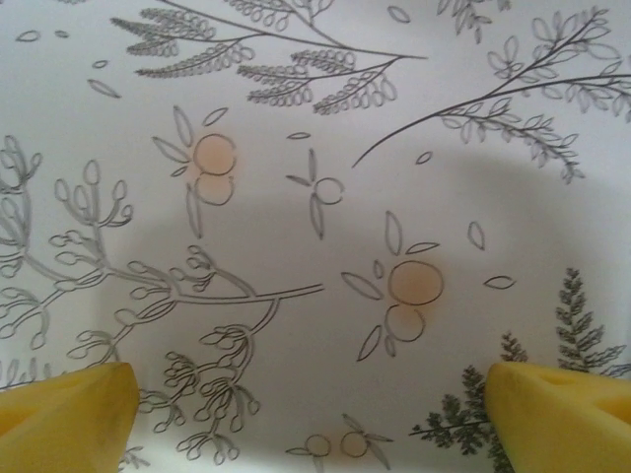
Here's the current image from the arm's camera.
[INFO] the point at [513, 123] z distance from camera: 8.8 cm.
[INFO] estimated 3D distance, the point at [427, 236] to the point at [378, 245]: 1.2 cm.
[INFO] depth at the point at [576, 359]: 9.0 cm.
[INFO] camera-to-point at [427, 236] distance: 9.1 cm.
[INFO] the point at [212, 72] depth estimate: 9.4 cm.
[INFO] 3D dist the point at [104, 168] to the point at [513, 123]: 10.1 cm.
[INFO] the point at [212, 72] to the point at [106, 261] straight line: 5.5 cm.
